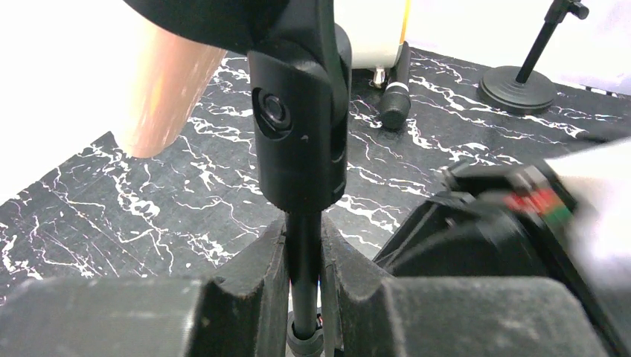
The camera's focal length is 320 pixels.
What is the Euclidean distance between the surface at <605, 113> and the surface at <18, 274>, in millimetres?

818 mm

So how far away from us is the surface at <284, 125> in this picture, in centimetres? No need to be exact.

8 cm

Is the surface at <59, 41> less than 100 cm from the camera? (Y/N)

Y

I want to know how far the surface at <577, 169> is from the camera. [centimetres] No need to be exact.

11 cm

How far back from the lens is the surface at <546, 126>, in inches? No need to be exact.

18 in

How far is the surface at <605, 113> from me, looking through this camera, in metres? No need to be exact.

0.48 m

